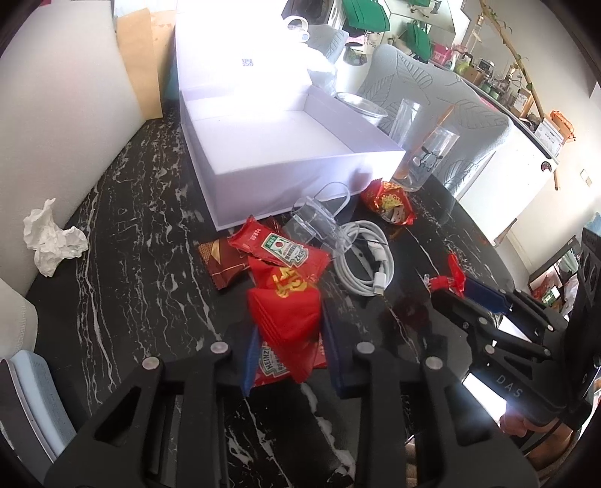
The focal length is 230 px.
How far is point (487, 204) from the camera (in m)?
1.177
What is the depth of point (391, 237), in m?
0.229
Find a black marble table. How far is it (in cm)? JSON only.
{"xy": [132, 270], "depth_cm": 15.2}
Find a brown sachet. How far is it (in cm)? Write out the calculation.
Location: (221, 260)
Edges: (206, 269), (240, 252)
Size in pixels = sqrt((240 - 206)^2 + (269 - 252)^2) = 38 px
Real size: about 2.9 cm
Distance from the camera = focal length * real size / size in pixels = 230 * 2.9 / 38 = 17.6 cm
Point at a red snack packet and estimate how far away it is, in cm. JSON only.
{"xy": [287, 315], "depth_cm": 9.6}
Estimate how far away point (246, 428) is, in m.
0.107
